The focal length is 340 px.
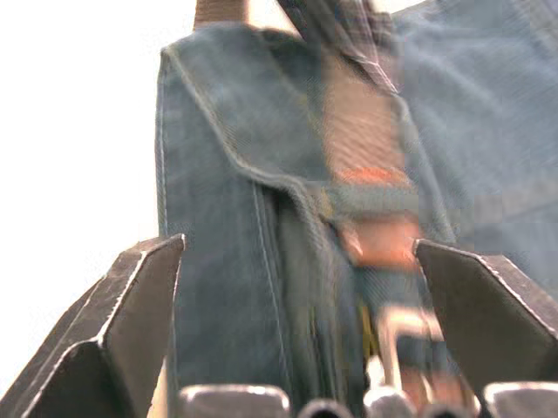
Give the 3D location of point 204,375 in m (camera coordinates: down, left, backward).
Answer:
(0.061, 0.027, -0.123)

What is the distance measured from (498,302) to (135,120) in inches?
6.85

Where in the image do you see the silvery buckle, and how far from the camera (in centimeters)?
[397, 329], 11.6 centimeters

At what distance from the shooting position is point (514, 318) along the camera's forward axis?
64mm

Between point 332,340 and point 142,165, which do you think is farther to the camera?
point 142,165

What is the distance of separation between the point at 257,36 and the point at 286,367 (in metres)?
0.186

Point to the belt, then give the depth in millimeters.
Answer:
(361,131), 154 millimeters

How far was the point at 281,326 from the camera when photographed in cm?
11.9

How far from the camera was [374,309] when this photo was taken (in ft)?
0.396

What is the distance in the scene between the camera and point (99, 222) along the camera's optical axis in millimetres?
147

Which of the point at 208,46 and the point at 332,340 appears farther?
the point at 208,46

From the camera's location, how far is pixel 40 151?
155mm

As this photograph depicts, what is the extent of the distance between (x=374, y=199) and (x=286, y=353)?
6.8 centimetres

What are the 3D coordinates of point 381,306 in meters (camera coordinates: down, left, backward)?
(0.035, -0.036, -0.120)

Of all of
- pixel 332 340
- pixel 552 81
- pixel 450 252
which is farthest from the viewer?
pixel 552 81

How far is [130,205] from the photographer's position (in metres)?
0.155

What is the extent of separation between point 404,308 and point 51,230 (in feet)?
0.468

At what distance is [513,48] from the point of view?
21.1 centimetres

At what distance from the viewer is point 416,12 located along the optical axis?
226mm
